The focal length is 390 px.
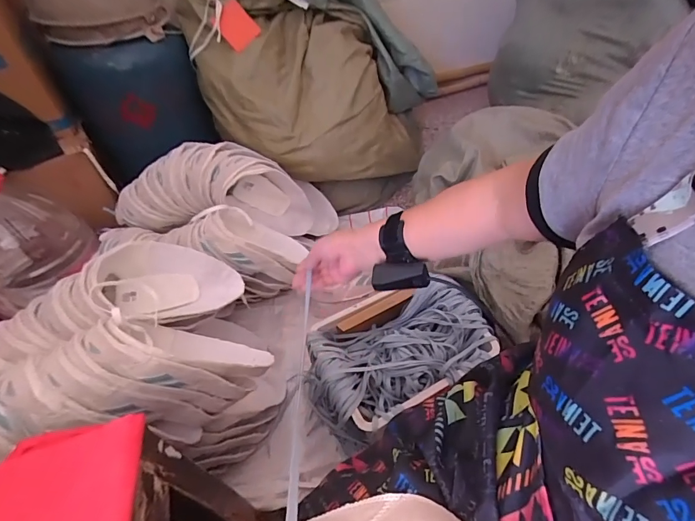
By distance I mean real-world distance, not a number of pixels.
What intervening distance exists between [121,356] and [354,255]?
12.65 inches

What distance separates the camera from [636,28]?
1064 millimetres

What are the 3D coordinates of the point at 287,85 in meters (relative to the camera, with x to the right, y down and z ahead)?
(-0.139, -0.420, 0.967)

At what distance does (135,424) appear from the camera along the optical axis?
0.357 m

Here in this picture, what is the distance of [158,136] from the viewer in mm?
1076

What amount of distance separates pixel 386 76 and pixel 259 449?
3.454 feet

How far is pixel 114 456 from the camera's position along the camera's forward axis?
33.9 centimetres

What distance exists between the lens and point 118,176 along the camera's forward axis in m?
1.153

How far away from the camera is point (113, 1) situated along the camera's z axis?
850 mm

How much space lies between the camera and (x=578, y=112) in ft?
3.635

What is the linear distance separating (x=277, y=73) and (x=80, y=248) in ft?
1.915

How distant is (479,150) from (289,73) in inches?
19.43

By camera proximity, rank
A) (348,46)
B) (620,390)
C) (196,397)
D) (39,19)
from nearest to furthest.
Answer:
1. (620,390)
2. (196,397)
3. (39,19)
4. (348,46)

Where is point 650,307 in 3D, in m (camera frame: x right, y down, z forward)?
(0.139, 0.021, 0.166)

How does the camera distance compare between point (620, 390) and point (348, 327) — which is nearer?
point (620, 390)

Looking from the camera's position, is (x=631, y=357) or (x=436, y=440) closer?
(x=631, y=357)

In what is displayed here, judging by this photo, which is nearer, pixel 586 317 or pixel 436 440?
pixel 586 317

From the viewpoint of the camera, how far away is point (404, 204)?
1310 mm

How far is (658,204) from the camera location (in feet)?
0.605

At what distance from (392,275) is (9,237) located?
80.0cm

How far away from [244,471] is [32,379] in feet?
1.201

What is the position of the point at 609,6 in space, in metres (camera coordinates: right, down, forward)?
(0.768, -0.743, 1.075)

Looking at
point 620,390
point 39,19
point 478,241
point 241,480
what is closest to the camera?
point 620,390
